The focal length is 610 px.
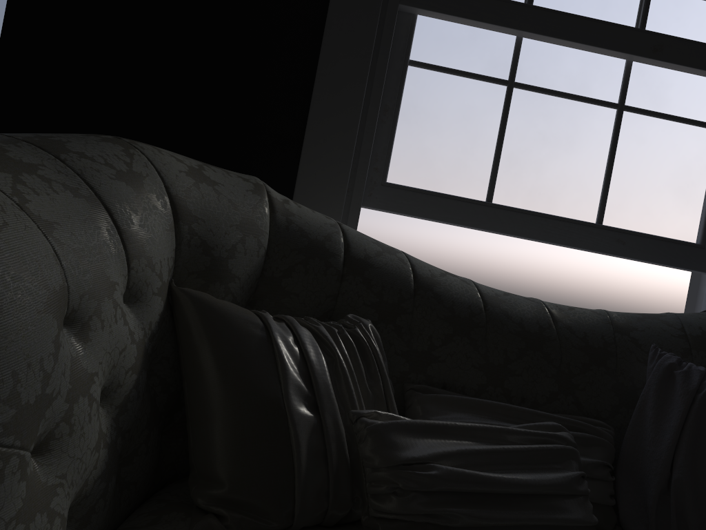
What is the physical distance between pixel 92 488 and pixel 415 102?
69.0 inches

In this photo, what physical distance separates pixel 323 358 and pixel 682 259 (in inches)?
66.1

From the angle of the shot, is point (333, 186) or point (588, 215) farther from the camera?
point (588, 215)

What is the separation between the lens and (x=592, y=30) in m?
2.20

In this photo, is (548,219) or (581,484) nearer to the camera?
(581,484)

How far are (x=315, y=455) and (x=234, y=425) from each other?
157mm

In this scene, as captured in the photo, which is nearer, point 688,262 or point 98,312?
point 98,312

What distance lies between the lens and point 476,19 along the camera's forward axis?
2.18m

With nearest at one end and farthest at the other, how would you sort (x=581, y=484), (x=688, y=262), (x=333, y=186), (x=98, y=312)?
(x=98, y=312) < (x=581, y=484) < (x=333, y=186) < (x=688, y=262)

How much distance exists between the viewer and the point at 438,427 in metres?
1.16

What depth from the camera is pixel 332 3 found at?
6.94 feet

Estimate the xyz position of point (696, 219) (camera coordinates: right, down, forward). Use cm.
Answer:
(130, -22, 232)

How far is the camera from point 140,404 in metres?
1.08

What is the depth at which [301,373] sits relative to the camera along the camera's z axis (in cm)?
120

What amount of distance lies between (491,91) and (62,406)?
6.30 ft

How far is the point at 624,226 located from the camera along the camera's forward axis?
230cm

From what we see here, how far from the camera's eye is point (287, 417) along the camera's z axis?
1109mm

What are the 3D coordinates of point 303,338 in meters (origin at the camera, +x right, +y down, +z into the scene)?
(-0.10, 0.13, 1.25)

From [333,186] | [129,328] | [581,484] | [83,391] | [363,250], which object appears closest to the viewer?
[83,391]

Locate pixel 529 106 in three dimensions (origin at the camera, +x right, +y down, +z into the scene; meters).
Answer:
(0.66, -0.63, 2.27)

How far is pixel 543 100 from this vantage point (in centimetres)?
228

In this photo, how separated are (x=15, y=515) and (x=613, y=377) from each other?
1429mm

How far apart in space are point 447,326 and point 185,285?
68 centimetres
